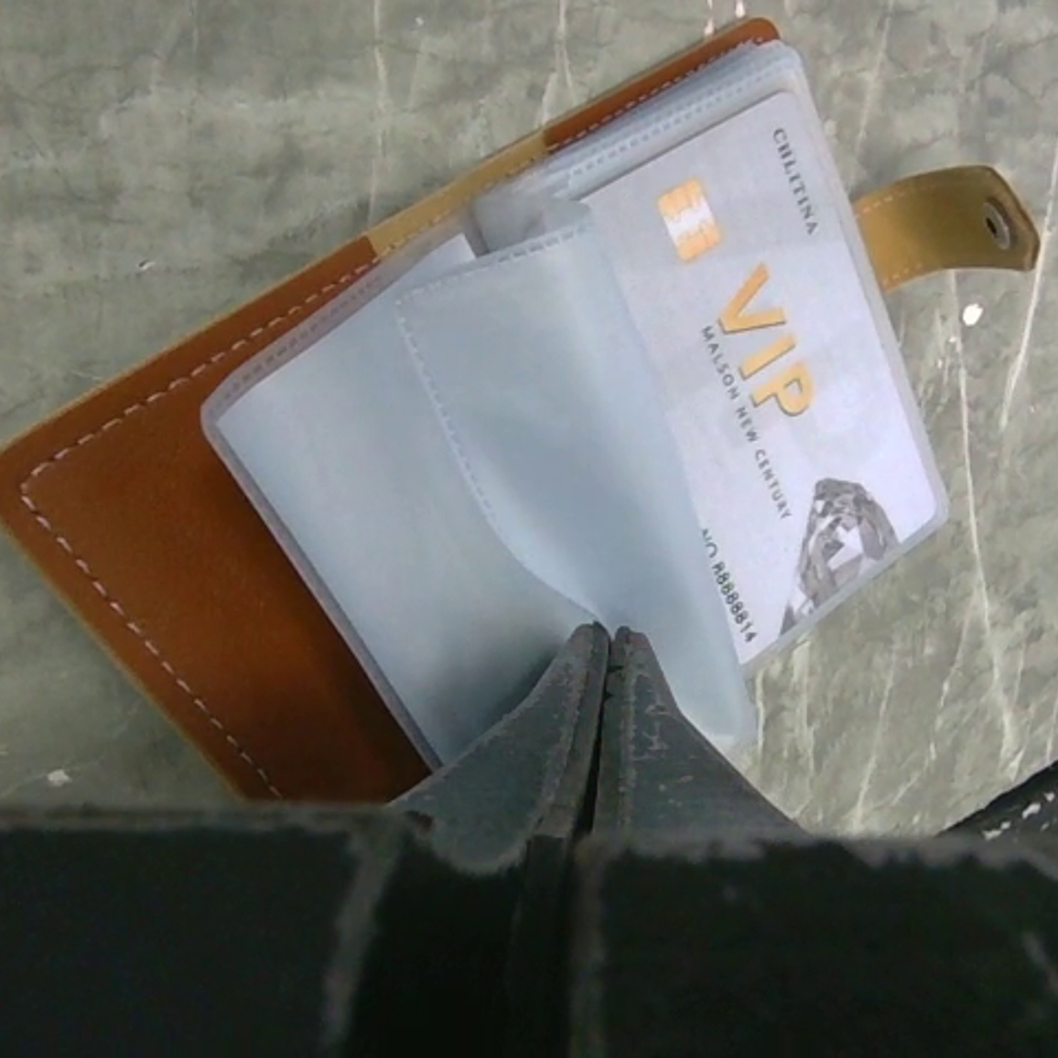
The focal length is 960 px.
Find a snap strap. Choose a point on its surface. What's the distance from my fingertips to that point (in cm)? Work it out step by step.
Where the fingertips would meet: pixel (615, 647), depth ≈ 14.9 cm
Snap strap: pixel (946, 217), depth ≈ 19.2 cm
Forward = object depth − fingertip depth = 19.2 − 14.9 = 4.3 cm
Right of the fingertips ≈ 6.5 cm
Down from the fingertips ≈ -8.2 cm
Total distance = √(forward² + right² + down²) = √(4.3² + 6.5² + (-8.2)²) = 11.3 cm
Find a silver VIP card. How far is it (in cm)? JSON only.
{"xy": [792, 375], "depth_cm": 16.6}
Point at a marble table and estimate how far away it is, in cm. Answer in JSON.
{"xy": [54, 133], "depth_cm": 11.5}
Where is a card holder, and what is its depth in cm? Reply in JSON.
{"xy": [131, 552], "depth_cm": 12.1}
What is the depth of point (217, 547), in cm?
12.6
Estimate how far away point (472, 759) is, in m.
0.091
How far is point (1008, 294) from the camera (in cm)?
24.9
